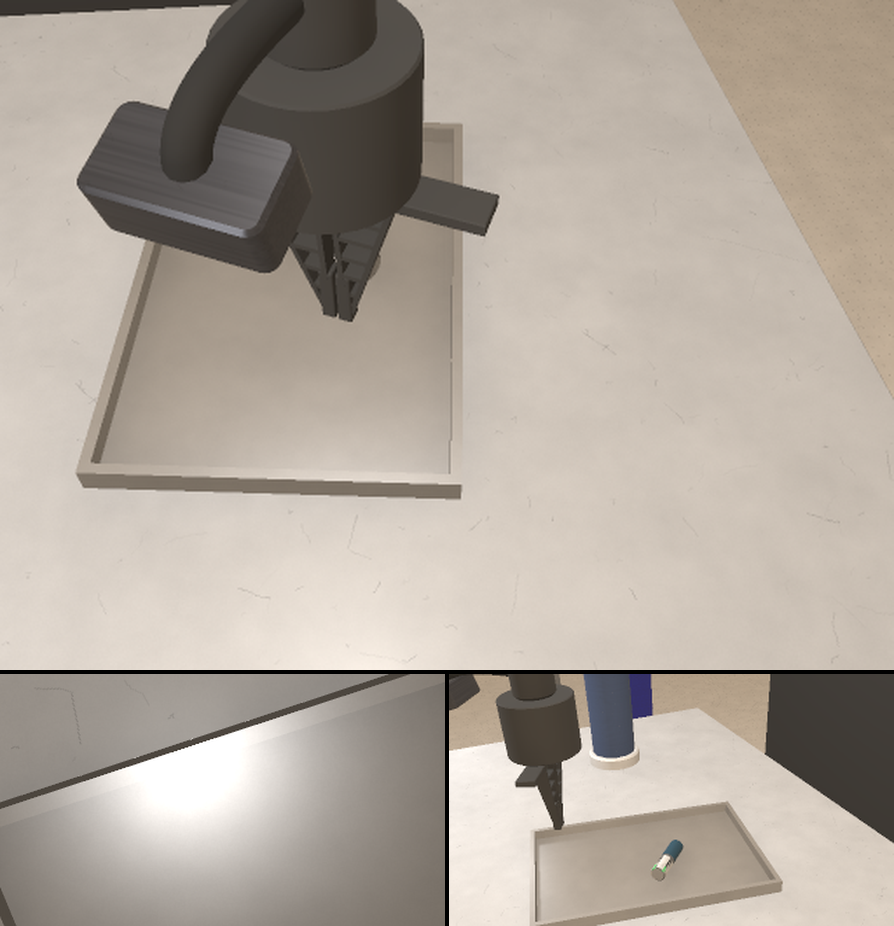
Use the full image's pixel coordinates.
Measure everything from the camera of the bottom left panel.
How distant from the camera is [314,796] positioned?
24.1 cm

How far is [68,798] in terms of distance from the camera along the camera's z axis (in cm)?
21.8

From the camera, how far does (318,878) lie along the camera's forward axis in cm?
24.8

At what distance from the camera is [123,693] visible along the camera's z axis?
228 mm

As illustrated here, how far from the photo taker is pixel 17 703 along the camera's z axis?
0.735ft

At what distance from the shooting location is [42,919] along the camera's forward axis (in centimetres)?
23.9

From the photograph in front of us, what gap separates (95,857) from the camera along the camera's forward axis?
0.236 meters

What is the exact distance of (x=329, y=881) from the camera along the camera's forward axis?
249 millimetres
